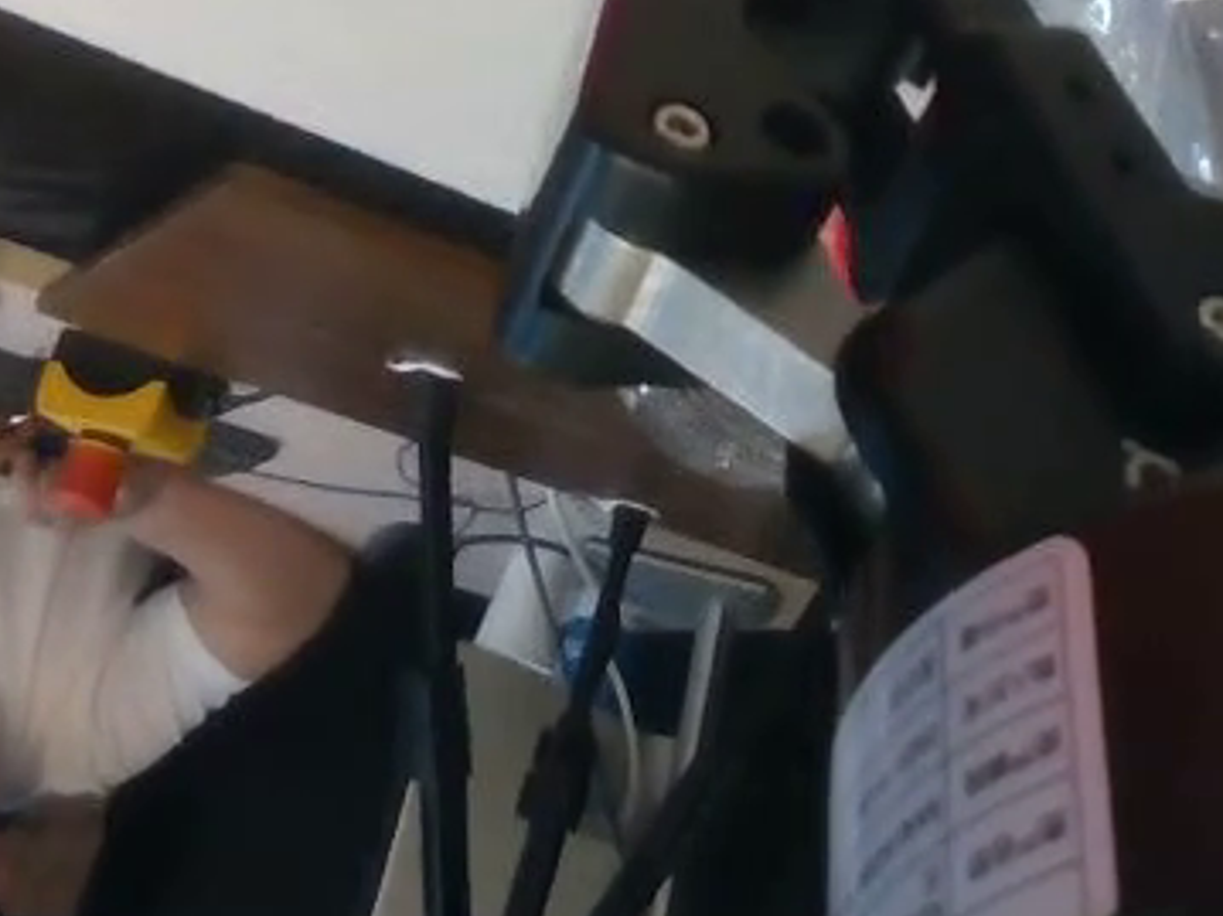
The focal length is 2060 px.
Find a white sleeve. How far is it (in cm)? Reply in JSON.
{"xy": [161, 679], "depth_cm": 186.7}
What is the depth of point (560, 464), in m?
1.252
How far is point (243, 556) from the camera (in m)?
1.743
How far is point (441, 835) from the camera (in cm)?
107.3
